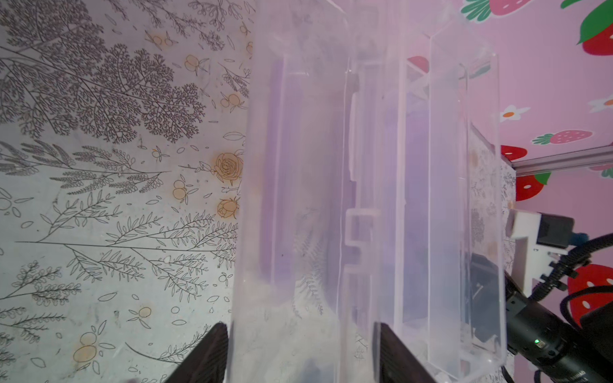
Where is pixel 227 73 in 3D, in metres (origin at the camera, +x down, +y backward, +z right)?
(-0.115, -0.244, -0.084)

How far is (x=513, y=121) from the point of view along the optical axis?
0.547 m

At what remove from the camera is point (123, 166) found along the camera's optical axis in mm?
188

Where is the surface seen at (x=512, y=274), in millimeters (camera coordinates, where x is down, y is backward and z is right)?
(91, -263, 239)

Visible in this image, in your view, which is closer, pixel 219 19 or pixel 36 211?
pixel 36 211

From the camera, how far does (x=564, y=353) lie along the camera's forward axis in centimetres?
22.8

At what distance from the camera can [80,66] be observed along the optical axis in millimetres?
182

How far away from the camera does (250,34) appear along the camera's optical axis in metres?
0.264

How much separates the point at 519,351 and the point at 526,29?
41.7 centimetres

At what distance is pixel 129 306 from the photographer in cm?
17.9

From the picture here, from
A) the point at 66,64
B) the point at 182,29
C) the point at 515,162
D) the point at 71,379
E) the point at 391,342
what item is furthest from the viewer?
the point at 515,162

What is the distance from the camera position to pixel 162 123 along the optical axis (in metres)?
0.207

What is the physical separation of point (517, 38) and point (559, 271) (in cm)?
33.2

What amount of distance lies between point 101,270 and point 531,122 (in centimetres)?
79.8

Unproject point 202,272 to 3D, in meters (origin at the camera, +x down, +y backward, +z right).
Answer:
(0.072, -0.210, -0.099)

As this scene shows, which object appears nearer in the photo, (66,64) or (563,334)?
(66,64)

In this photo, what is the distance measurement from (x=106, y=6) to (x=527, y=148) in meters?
0.880

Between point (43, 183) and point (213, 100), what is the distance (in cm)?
14.5

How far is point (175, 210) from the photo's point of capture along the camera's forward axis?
0.671 ft

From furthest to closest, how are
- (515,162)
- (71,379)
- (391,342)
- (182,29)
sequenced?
(515,162), (182,29), (71,379), (391,342)

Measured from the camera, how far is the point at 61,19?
17.9 centimetres

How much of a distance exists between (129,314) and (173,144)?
0.456 feet

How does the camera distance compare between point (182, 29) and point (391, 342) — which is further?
point (182, 29)
